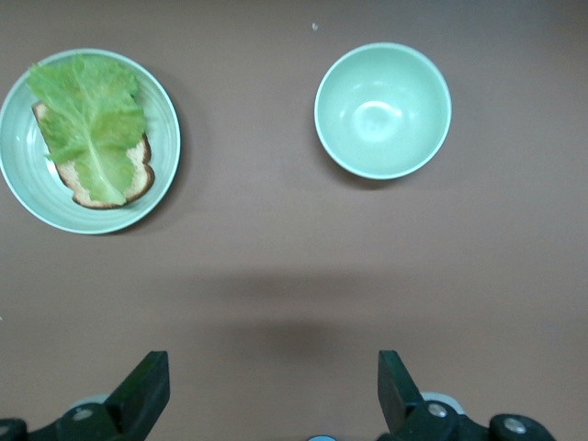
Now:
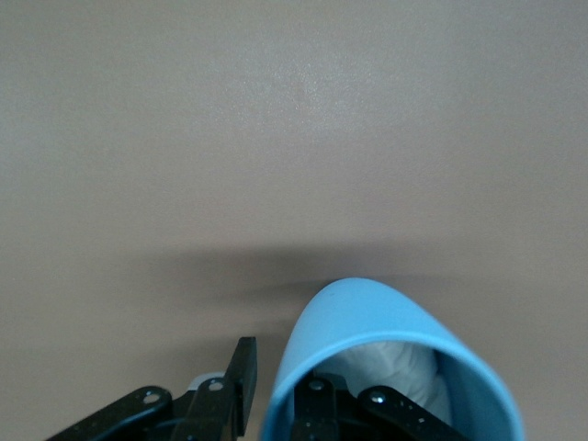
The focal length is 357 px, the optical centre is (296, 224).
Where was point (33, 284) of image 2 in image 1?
[164, 426]
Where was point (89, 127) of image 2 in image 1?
[202, 353]
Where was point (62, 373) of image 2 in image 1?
out of view
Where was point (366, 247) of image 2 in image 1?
[330, 419]
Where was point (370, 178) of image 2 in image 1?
[333, 386]
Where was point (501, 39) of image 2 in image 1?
[396, 328]
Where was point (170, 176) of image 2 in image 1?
[238, 379]
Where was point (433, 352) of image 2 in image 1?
out of view
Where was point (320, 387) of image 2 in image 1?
on the gripper
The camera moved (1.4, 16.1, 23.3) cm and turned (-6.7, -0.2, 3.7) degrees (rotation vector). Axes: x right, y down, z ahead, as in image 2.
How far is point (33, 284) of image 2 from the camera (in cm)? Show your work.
Same point in image 1: (164, 426)
Lens distortion: small
With the camera's turn undone = (164, 426) rotated by (6.7, 0.2, -3.7) degrees = (184, 381)
Disparity in x = 184 - 33 = 151 px
Pixels from centre = 184 - 296 = -112 px
Depth = (focal length · move right - pixels from centre · move ahead) / disparity = (357 · 1.4 - (-112) · 23.3) / 151 = (499.8 - (-2609.6)) / 151 = 3109.4 / 151 = 20.6 cm
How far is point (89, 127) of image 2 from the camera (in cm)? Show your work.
Same point in image 1: (202, 353)
Lens distortion: small
With the camera's turn undone = (202, 353) rotated by (6.7, 0.2, -3.7) degrees = (213, 313)
Disparity in y = 313 - 127 = 186 px
Pixels from centre = 313 - 224 = 89 px
Depth = (focal length · move down - pixels from centre · move ahead) / disparity = (357 · 16.1 - 89 · 23.3) / 186 = (5747.7 - 2073.7) / 186 = 3674 / 186 = 19.8 cm
